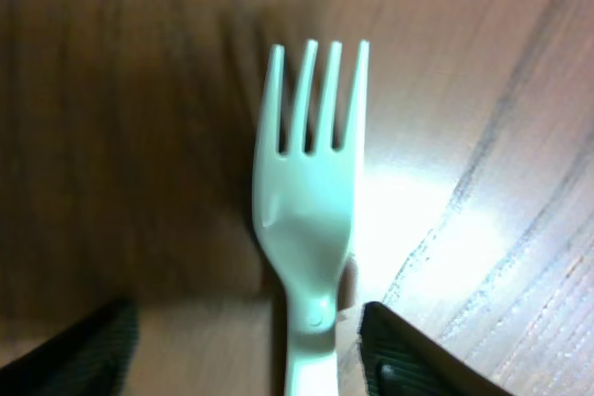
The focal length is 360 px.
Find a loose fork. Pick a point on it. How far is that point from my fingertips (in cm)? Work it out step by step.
Where the fingertips would meet: pixel (245, 327), depth ≈ 9.5 cm
Loose fork: pixel (310, 220), depth ≈ 8.4 cm
Ahead = object depth − fingertip depth = 8.4 − 9.5 = -1.1 cm
Right of the fingertips ≈ 1.5 cm
Down from the fingertips ≈ -2.9 cm
Distance = √(ahead² + right² + down²) = √((-1.1)² + 1.5² + (-2.9)²) = 3.4 cm
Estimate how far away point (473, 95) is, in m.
0.084
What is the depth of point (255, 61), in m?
0.077
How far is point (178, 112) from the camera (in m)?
0.079
